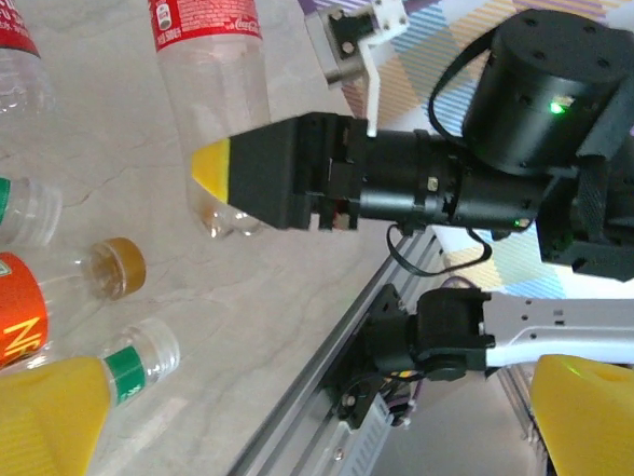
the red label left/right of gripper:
left
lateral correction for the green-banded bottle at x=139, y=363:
left
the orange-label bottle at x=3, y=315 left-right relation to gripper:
left
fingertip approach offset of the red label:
19 cm
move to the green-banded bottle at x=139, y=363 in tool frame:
11 cm to the left, 12 cm down, 12 cm forward
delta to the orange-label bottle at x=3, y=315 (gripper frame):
15 cm to the left, 6 cm down, 9 cm forward
